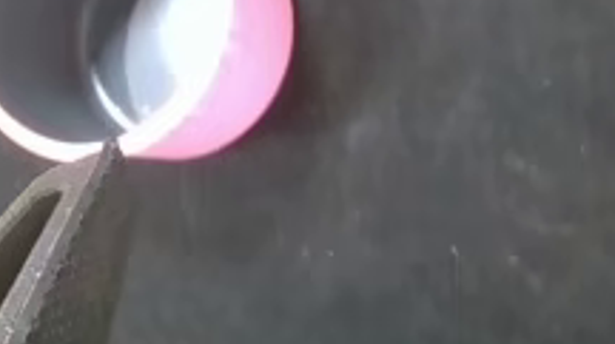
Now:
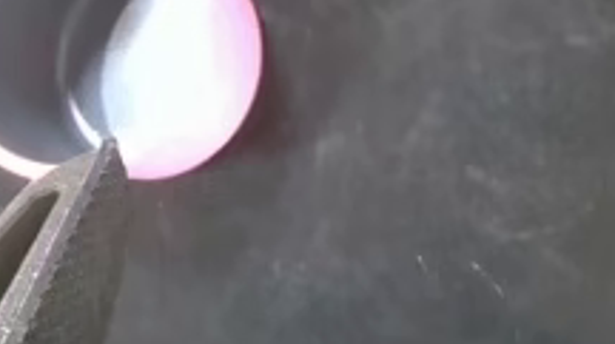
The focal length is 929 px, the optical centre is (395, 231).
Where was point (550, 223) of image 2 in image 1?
[594, 217]
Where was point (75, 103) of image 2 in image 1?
[98, 79]
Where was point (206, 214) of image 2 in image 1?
[232, 197]
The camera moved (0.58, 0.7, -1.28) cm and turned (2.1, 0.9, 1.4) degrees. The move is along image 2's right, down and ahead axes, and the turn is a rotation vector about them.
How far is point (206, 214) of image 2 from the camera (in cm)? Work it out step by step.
In image 1: (232, 197)
Lens distortion: small
With the camera's turn undone = (232, 197) rotated by (-2.1, -0.9, -1.4) degrees = (217, 235)
Shift in y = 235 - 214 = 21 px
Pixels from centre = 235 - 231 = 4 px
Depth = (focal length * move down - pixels from centre * move ahead) / shift = (929 * 0.7 - 4 * (-1.28)) / 21 = (650.3 - (-5.12)) / 21 = 655.42 / 21 = 31.2 cm
